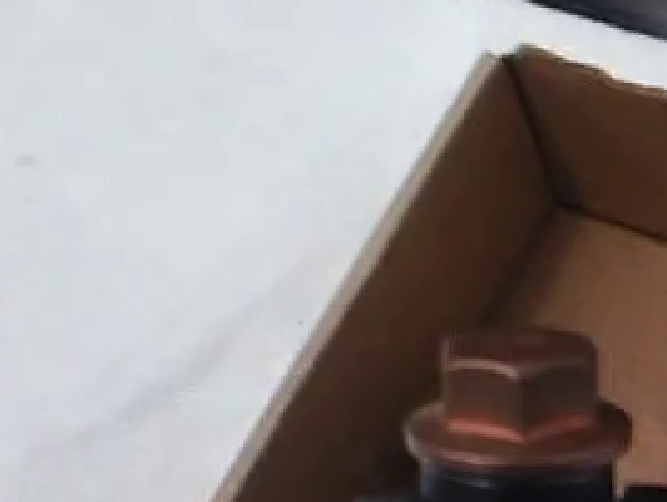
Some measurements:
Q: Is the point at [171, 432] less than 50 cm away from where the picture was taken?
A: Yep.
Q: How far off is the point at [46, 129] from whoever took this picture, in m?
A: It's about 0.37 m away.
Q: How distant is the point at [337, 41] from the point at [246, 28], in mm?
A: Around 30 mm, point to point.
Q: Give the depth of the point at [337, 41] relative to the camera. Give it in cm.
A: About 37 cm from the camera.
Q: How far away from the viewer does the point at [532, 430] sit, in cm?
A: 10 cm.
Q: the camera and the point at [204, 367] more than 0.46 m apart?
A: Nope.
